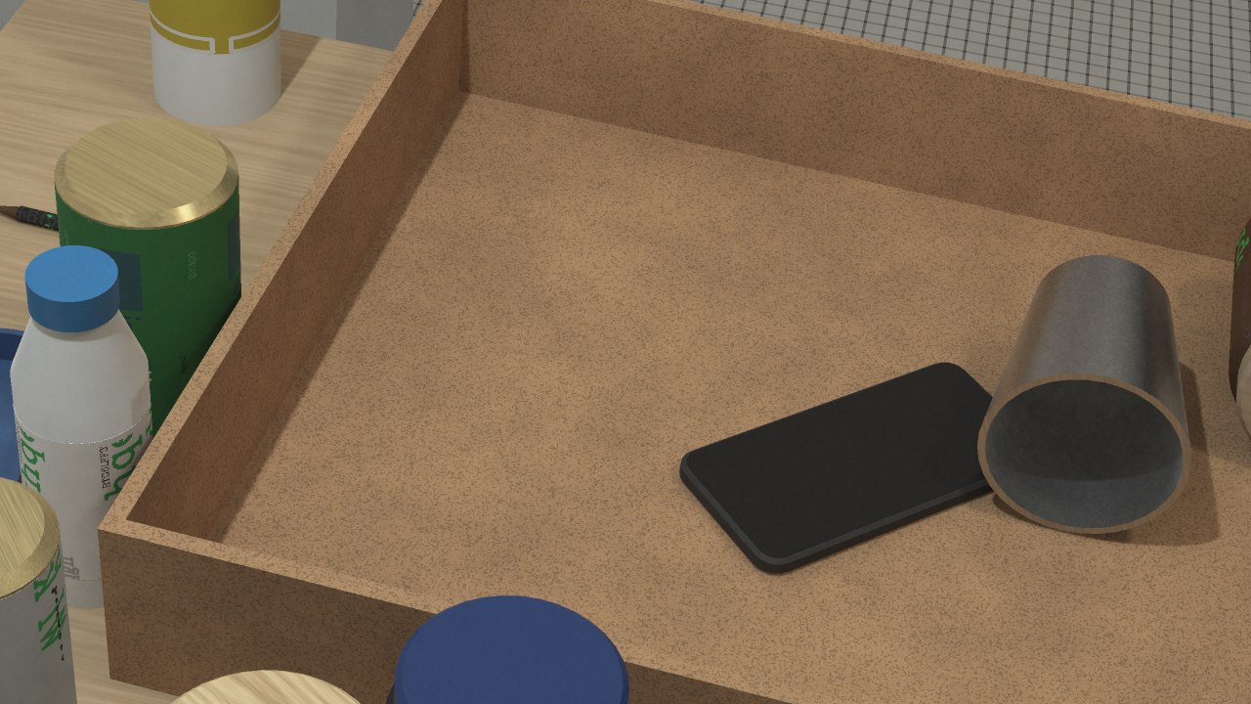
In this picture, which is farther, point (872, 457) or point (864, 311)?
point (864, 311)

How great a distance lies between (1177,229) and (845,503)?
0.845ft

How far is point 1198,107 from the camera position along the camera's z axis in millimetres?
2509

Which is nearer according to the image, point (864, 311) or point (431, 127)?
point (864, 311)

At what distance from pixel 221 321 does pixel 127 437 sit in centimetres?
8.6

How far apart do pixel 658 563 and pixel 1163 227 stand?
0.33 m

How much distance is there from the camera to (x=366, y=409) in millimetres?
891

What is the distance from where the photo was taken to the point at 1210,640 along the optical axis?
33.00 inches

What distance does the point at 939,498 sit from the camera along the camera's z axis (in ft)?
2.86

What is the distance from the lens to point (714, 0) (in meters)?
2.58

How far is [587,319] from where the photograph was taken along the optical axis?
94.8cm

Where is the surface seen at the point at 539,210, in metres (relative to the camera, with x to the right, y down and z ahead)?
(-0.039, -0.064, 1.003)

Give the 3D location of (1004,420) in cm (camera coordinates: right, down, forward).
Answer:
(15.1, 2.8, 88.1)

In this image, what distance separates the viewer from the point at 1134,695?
813 mm

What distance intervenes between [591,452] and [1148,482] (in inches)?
8.69

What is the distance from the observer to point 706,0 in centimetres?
258.2

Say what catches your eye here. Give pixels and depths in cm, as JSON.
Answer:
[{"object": "bottle", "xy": [79, 403], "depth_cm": 73.8}, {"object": "phone", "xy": [845, 467], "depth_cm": 88.0}]

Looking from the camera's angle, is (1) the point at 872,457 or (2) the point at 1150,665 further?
(1) the point at 872,457
